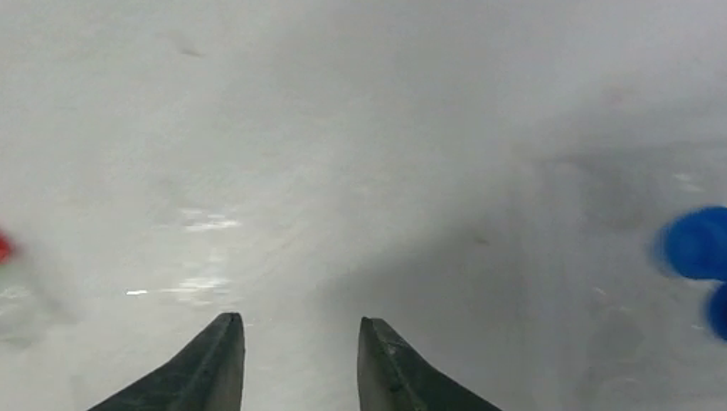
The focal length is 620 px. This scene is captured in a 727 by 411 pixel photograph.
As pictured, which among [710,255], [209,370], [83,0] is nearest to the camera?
[209,370]

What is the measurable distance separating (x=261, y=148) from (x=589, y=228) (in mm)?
107

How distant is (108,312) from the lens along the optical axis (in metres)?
0.210

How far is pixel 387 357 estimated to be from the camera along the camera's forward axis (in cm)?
11.0

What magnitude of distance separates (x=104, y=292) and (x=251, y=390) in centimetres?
6.3

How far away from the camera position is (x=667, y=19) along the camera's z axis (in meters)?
0.195

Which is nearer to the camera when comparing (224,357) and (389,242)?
(224,357)

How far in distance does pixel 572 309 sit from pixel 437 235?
48 millimetres

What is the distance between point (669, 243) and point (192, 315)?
15.4cm

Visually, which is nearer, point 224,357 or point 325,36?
point 224,357

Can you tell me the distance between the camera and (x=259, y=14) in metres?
0.205

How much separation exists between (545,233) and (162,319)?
5.14 inches

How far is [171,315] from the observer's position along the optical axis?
0.208 metres

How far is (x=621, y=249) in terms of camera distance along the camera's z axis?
196mm

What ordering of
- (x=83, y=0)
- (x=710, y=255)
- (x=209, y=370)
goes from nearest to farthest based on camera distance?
(x=209, y=370), (x=710, y=255), (x=83, y=0)

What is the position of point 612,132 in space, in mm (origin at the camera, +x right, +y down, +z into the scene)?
(75, -22, 196)

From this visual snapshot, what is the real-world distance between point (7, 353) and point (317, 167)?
134 mm

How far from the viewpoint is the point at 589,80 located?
0.197 metres

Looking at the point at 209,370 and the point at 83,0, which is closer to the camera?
the point at 209,370

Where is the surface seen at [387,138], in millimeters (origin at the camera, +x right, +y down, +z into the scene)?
(7, -21, 202)

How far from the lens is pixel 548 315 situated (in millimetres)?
198

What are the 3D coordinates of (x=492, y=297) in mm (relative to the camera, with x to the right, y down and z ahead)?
(41, 30, 199)

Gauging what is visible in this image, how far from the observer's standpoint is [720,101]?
193 mm
